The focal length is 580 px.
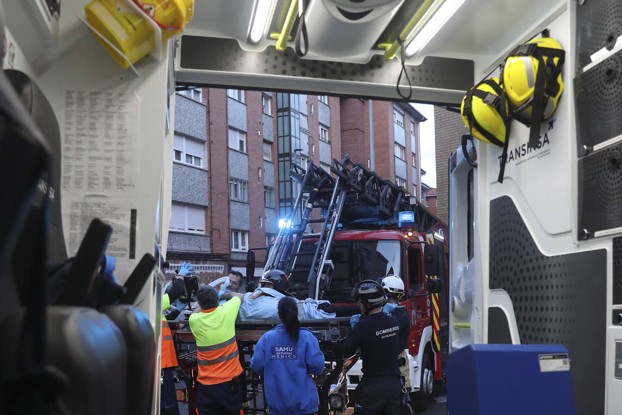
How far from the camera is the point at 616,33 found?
291 cm

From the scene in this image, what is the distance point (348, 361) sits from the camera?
746 centimetres

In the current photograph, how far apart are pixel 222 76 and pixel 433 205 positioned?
46369 millimetres

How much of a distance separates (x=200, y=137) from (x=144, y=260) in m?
26.4

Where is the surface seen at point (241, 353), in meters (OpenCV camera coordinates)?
(-0.90, 1.89, 7.58)

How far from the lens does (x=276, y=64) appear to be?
4.17 m

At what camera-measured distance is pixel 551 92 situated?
11.2 ft

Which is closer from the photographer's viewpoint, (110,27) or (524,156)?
(110,27)

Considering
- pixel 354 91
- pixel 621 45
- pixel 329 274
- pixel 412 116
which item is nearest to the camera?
pixel 621 45

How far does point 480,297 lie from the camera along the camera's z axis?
423cm

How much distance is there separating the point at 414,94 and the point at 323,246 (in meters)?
6.15

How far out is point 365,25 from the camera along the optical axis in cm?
387

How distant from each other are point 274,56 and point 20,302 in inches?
146

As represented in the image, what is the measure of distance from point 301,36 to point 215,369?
14.4 feet

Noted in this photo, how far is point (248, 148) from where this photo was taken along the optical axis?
30.8 metres

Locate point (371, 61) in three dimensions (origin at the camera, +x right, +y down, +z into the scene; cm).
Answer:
(45, -107, 429)

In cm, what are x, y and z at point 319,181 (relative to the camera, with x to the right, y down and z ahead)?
(16, -53, 1186)

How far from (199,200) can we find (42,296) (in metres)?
26.4

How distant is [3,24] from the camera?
987 millimetres

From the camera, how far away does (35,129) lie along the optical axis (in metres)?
0.56

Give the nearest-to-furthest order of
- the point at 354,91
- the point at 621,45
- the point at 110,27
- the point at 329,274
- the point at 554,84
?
the point at 110,27, the point at 621,45, the point at 554,84, the point at 354,91, the point at 329,274

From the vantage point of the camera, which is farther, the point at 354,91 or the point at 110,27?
the point at 354,91
